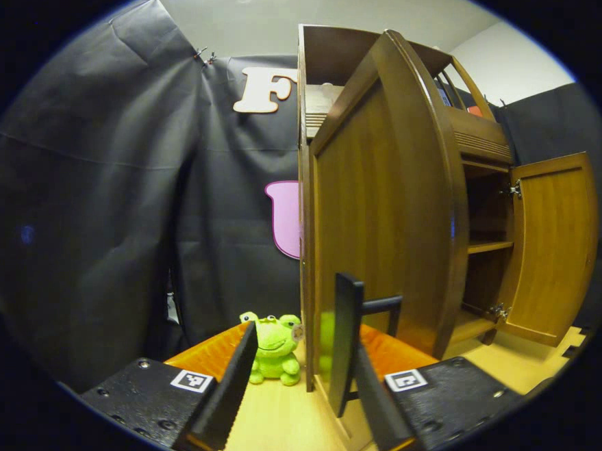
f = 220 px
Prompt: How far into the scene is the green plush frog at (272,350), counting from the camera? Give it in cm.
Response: 37.5

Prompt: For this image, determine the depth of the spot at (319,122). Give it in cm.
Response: 32.4

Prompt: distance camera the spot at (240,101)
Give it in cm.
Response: 66.3

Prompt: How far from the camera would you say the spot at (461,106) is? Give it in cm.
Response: 45.3

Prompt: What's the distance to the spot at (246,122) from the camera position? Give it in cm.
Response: 67.2

